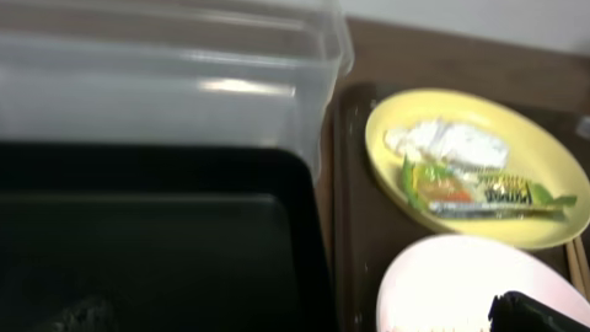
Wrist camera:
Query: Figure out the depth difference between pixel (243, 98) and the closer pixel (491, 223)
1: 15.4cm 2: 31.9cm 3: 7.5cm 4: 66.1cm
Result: 3
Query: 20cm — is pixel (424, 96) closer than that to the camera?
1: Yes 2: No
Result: 2
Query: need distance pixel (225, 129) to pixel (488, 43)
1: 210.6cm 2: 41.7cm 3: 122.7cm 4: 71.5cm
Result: 2
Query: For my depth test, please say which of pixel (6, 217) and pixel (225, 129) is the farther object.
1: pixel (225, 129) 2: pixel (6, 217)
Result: 1
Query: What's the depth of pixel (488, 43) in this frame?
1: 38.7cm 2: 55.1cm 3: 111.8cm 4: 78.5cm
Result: 2
